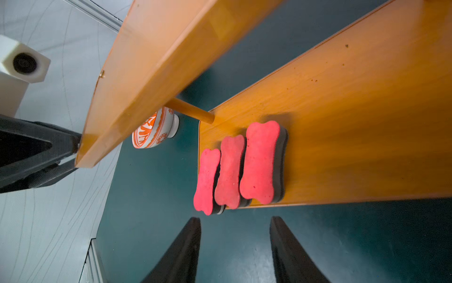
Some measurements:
The range from the camera to the red eraser seen at (261, 183) is 14.1cm.
The red eraser seen at (261, 183) is approximately 3.6cm in width.
